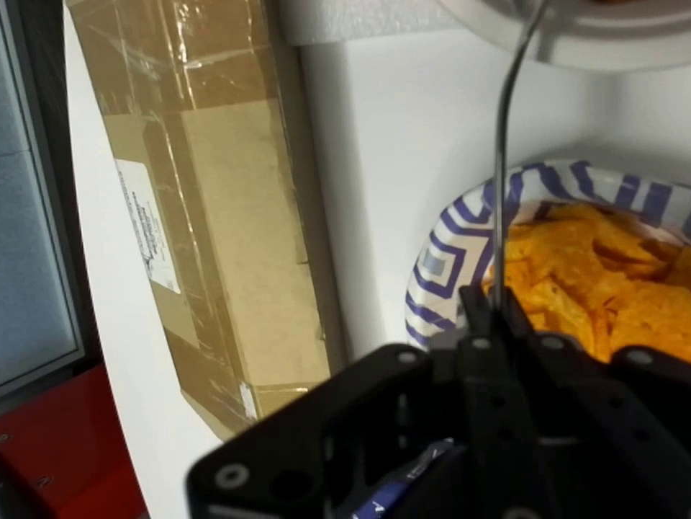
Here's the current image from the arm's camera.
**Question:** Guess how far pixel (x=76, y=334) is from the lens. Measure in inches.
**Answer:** 109.3 in

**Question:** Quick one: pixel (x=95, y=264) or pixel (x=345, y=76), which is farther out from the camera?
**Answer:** Pixel (x=95, y=264)

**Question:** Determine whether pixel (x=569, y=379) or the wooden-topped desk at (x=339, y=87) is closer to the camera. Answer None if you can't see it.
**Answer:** None

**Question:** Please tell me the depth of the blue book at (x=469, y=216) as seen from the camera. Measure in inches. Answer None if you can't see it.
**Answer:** None

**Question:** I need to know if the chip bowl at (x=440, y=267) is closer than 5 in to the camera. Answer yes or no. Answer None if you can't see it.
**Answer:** No

